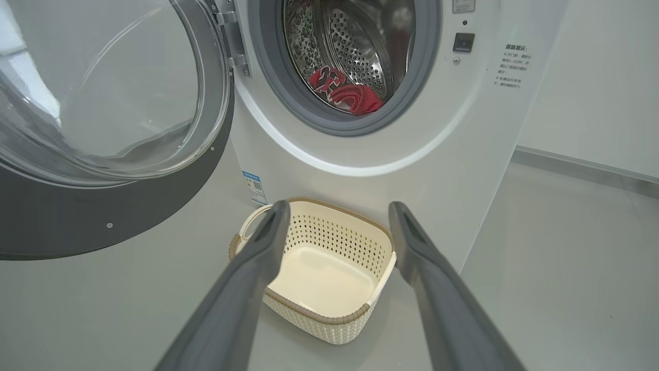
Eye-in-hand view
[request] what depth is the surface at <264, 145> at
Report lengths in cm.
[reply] It's roughly 55.7 centimetres from the lens.
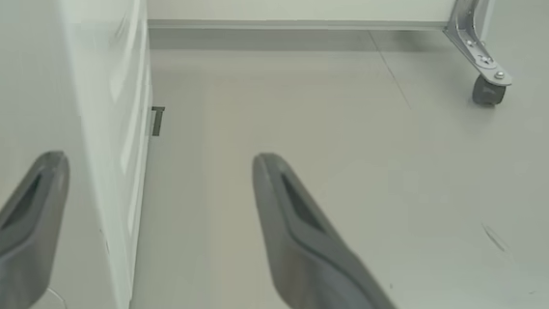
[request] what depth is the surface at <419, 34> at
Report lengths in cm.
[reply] It's roughly 105.8 centimetres from the lens.
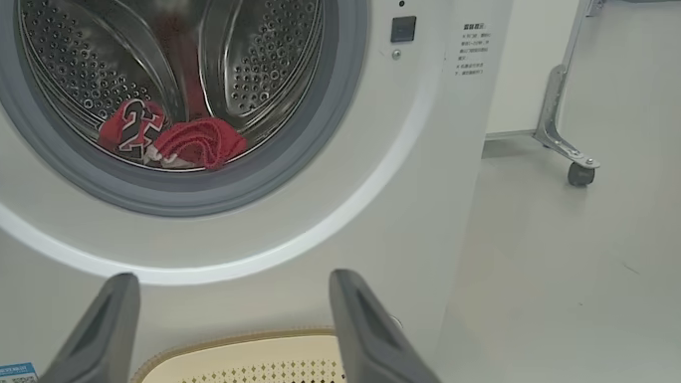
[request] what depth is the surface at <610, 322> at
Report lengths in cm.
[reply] It's roughly 80.8 centimetres from the lens.
